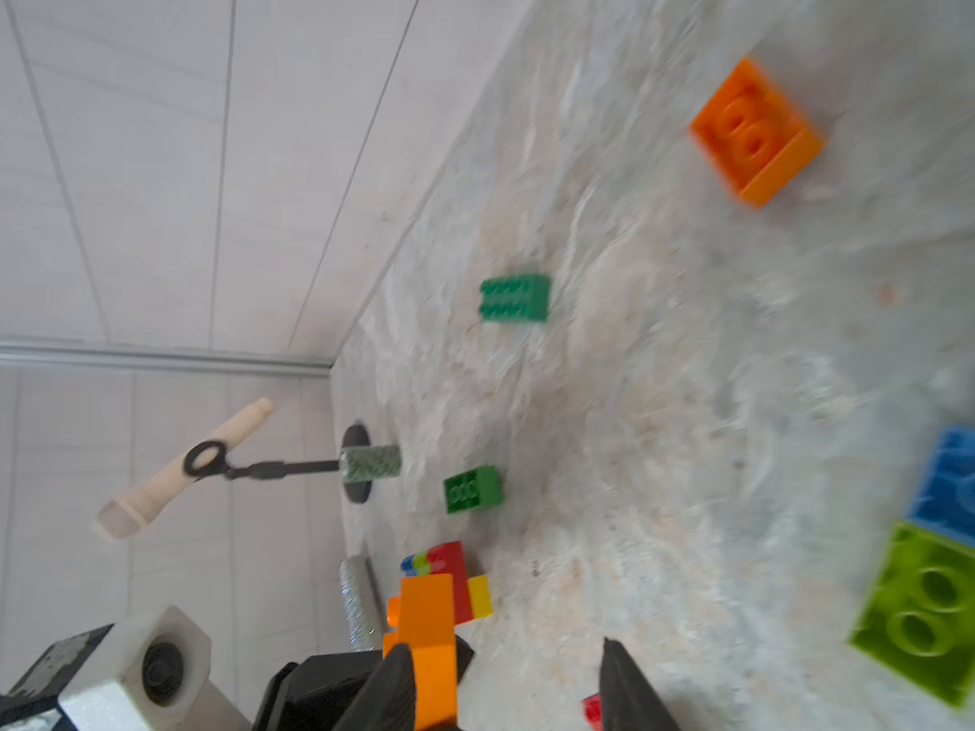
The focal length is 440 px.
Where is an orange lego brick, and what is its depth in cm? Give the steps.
Position in the image: (756, 138)
Edges: (714, 94), (792, 179)
Apparent size = √((792 - 714)² + (179 - 94)²) = 115 px
Actual size ≈ 5.3 cm
Depth = focal length · actual size / apparent size = 440 · 5.3 / 115 = 20.3 cm
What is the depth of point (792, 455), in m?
0.199
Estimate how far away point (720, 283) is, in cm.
22.7
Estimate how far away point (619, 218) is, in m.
0.283
